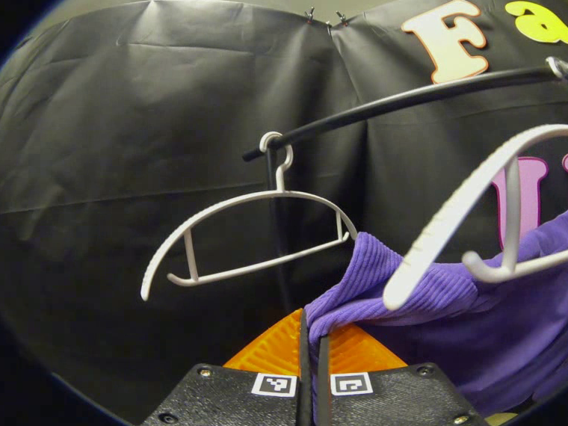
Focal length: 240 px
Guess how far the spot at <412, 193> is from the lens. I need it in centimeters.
about 53.0 centimeters
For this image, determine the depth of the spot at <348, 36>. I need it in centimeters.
about 63.8 centimeters
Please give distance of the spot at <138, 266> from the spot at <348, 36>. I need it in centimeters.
about 101.4 centimeters
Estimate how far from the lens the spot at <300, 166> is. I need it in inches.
about 19.7 inches
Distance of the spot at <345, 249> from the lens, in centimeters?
about 54.0 centimeters
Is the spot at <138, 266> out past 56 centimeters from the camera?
no
